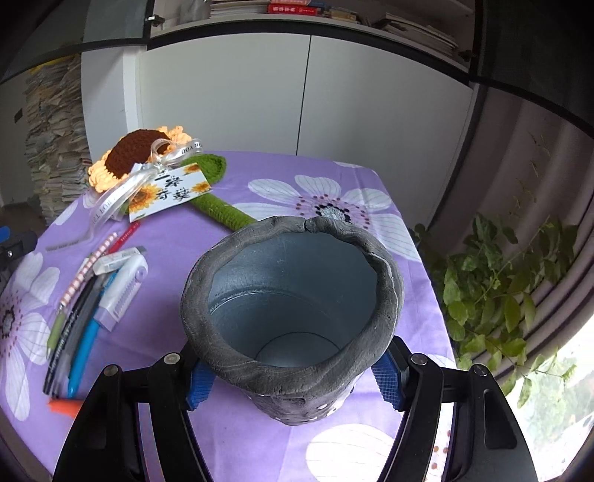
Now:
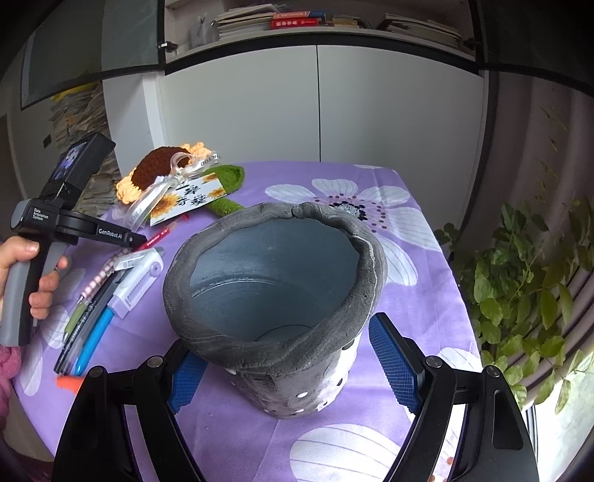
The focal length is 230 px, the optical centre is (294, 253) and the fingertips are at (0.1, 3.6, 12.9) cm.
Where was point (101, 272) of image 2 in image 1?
[78, 275]
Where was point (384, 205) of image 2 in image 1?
[368, 210]
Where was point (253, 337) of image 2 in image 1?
[259, 347]
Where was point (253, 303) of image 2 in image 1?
[260, 314]
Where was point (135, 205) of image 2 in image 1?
[108, 193]
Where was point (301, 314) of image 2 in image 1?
[306, 321]
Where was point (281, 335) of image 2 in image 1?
[290, 345]
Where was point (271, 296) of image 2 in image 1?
[278, 306]
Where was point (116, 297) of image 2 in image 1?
[103, 309]
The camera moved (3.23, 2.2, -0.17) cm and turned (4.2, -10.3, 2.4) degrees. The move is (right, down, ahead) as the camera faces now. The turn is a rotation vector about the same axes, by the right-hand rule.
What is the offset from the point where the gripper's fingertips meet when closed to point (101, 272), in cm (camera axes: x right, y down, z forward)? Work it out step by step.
In image 1: (78, 275)
Lens distortion: too large to triangulate
Depth ≈ 19.3 cm
Right of the camera ≈ -22.3 cm
Down from the camera ≈ 2.2 cm
From the fingertips = (right, down, depth) - fingertips = (-22.3, 2.2, 19.3) - (0.1, 3.6, 12.9) = (-22.4, -1.4, 6.4) cm
Is that point where the fingertips would close? no
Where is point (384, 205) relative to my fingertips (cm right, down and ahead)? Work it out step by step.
In image 1: (368, 210)
Lens distortion: too large to triangulate
Depth ≈ 29.5 cm
Right of the camera ≈ 12.4 cm
Down from the camera ≈ -6.6 cm
From the fingertips = (right, down, depth) - fingertips = (12.4, -6.6, 29.5) - (0.1, 3.6, 12.9) = (12.3, -10.2, 16.6) cm
Is that point where the fingertips would close? no
